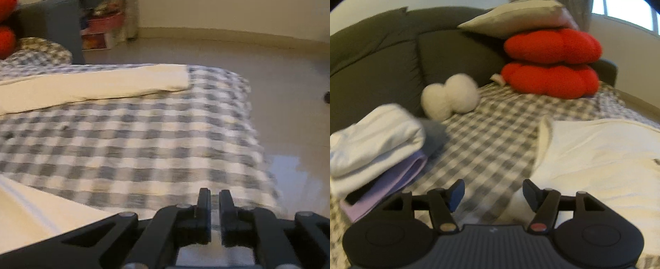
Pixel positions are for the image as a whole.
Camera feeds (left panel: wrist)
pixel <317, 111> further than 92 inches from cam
Nope.

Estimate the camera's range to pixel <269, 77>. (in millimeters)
Maybe 1411 millimeters.

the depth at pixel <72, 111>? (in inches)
The depth is 13.4 inches.

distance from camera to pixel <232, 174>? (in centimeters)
It's 23.1 centimeters away.

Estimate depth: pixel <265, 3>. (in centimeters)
About 177.5 centimeters.

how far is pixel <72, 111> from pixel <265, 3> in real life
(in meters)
Approximately 1.963 meters.

